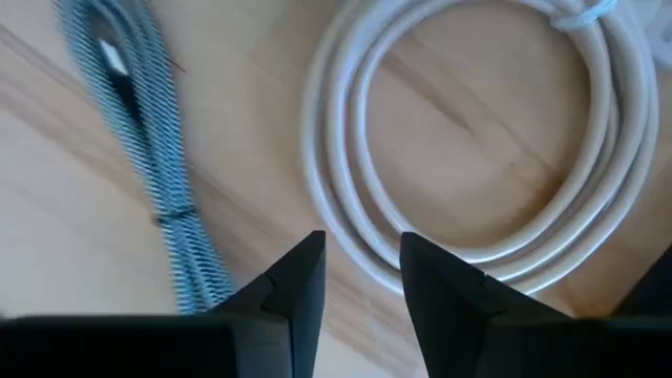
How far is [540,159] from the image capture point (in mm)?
147

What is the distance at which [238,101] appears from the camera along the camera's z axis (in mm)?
126

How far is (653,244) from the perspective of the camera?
155mm

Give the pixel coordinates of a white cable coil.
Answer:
(473, 138)

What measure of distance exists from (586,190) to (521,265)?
0.044 m

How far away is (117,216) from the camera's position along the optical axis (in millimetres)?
128

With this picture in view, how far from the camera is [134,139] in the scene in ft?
0.376

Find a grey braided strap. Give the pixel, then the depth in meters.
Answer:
(159, 179), 0.117 meters

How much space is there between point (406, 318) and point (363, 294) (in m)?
0.023

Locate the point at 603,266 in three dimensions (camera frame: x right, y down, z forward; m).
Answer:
(0.123, 0.036, 0.154)

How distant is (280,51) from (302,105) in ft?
0.068

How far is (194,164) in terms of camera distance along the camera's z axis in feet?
0.418

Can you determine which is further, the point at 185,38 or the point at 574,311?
the point at 574,311

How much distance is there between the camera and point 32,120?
118 millimetres

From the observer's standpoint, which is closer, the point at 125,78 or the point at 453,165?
the point at 125,78

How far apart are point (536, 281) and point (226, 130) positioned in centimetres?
14.1

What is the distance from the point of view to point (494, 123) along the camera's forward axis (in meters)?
0.141

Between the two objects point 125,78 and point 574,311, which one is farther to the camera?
point 574,311

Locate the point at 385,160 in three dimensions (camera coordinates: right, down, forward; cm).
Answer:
(2.0, -1.1, 13.6)
